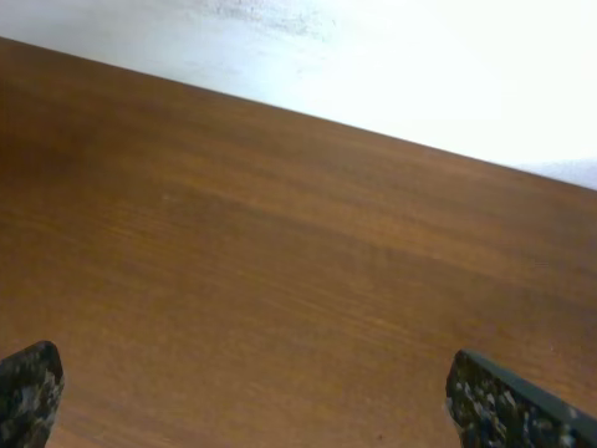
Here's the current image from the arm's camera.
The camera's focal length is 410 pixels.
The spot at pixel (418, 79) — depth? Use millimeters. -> 436 mm
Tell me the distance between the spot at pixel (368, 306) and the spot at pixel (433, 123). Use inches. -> 9.0 in
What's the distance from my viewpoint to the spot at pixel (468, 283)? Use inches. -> 17.2 in
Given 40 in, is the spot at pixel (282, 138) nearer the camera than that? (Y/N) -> Y
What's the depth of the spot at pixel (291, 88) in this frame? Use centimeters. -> 49.8 cm
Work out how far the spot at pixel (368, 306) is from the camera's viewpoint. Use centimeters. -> 41.7 cm
